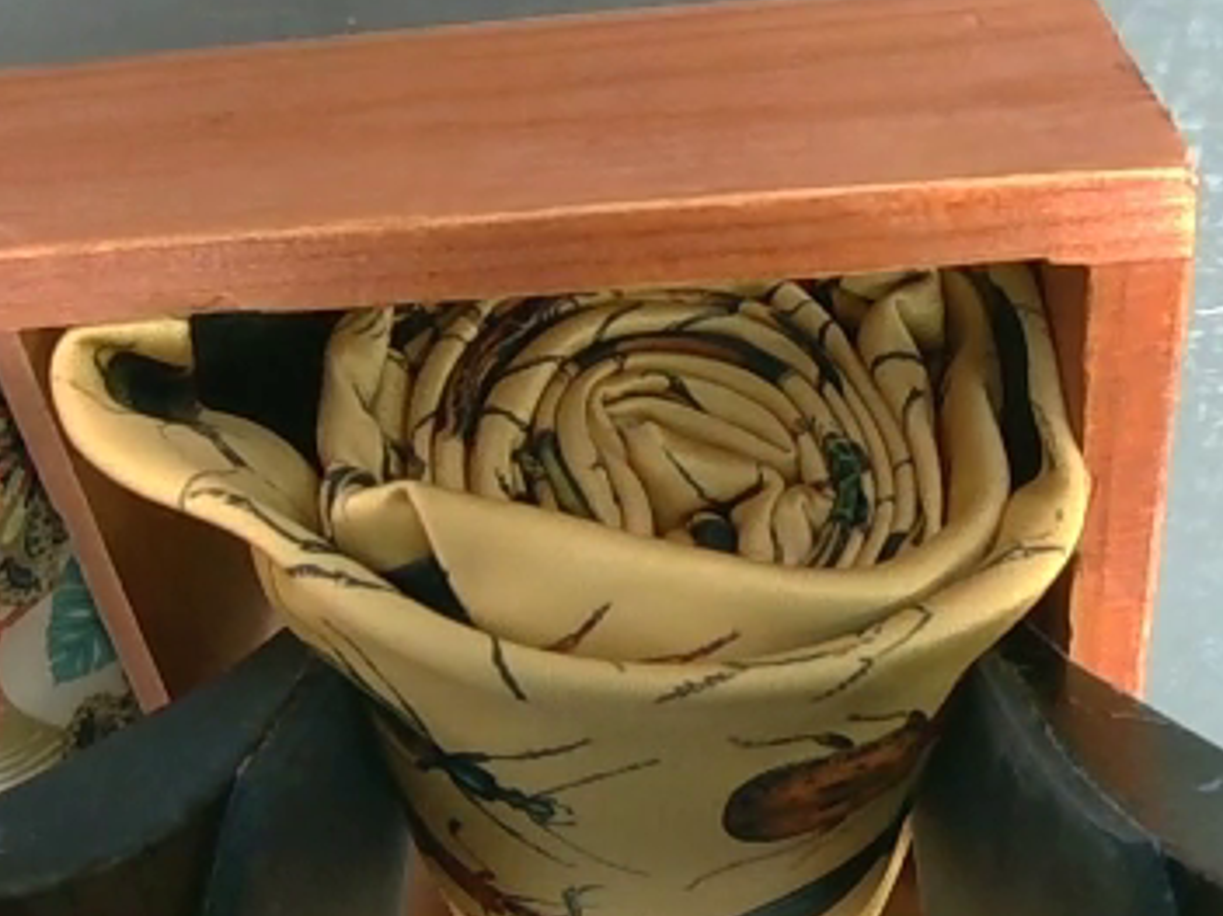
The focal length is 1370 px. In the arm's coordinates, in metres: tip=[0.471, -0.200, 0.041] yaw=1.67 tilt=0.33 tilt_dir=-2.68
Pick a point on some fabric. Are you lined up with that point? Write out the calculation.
Fabric: at (656, 565)
Going straight down, the gripper lands at: (664, 588)
Offset right in the image: about 0.006 m
Offset up in the image: about 0.037 m
Image right, in the arm's axes = (cos(yaw), sin(yaw)) = (cos(1.67), sin(1.67)) = (-0.099, 0.995)
Image up, in the arm's axes = (-sin(yaw), cos(yaw)) = (-0.995, -0.099)
Move = offset right * image right + offset up * image up = 0.006 * (-0.099, 0.995) + 0.037 * (-0.995, -0.099) = (-0.037, 0.002) m
Target = tip + move = (0.471, -0.200) + (-0.037, 0.002) = (0.434, -0.198) m
Distance to move = sqrt((-0.037)^2 + 0.002^2) = 0.037 m
Lined up (within 0.02 m)? 0.037 >= 0.02, so no
